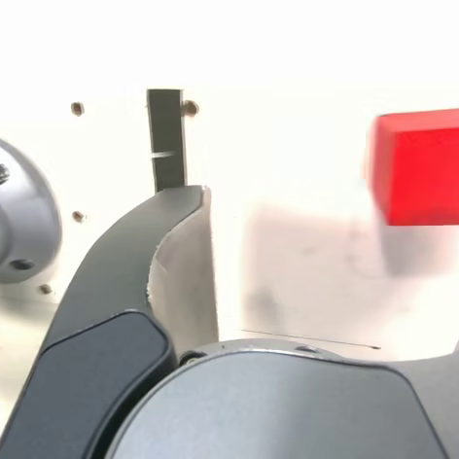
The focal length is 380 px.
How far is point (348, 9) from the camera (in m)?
0.166
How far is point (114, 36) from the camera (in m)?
0.190
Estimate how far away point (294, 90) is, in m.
0.184
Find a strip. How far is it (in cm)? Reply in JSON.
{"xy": [163, 138], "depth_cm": 20.7}
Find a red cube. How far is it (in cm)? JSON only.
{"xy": [437, 165], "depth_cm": 14.7}
